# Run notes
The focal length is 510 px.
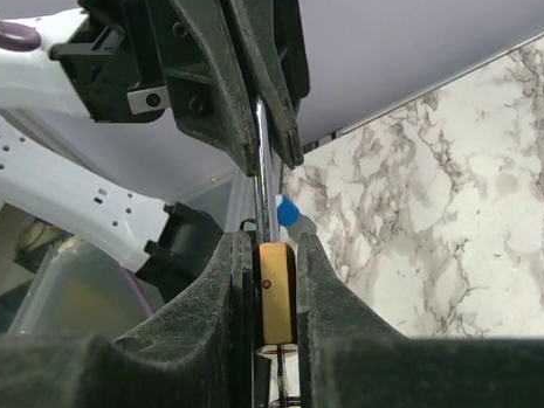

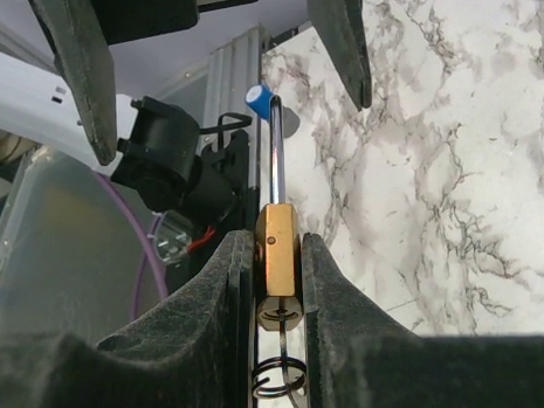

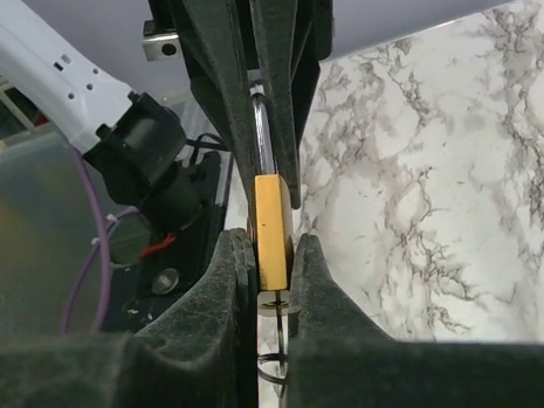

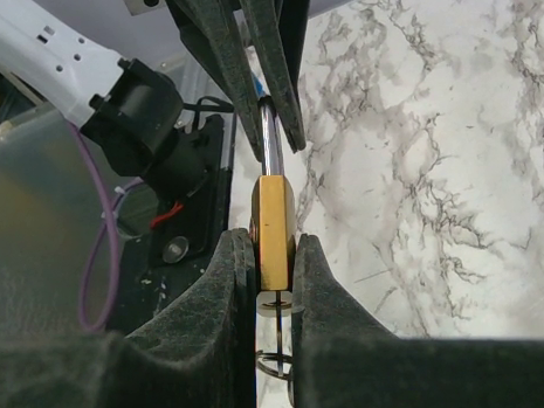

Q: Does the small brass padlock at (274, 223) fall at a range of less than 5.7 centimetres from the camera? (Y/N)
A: N
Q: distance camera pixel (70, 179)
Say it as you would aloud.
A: seventy-one centimetres
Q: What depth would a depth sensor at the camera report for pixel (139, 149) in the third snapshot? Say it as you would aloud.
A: forty-seven centimetres
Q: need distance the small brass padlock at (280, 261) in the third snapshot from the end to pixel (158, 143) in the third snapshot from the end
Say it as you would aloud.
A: thirty-six centimetres
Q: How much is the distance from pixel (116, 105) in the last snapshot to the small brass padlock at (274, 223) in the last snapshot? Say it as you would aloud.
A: thirty-six centimetres
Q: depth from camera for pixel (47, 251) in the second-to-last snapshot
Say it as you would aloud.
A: sixty-four centimetres
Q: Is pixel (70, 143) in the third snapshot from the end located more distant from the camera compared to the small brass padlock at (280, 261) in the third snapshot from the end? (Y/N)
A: Y
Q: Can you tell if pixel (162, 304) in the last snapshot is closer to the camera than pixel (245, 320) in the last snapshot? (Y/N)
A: N
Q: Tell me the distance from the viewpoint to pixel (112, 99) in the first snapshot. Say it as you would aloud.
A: thirty-two centimetres
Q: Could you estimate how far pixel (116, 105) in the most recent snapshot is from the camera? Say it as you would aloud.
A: forty-five centimetres
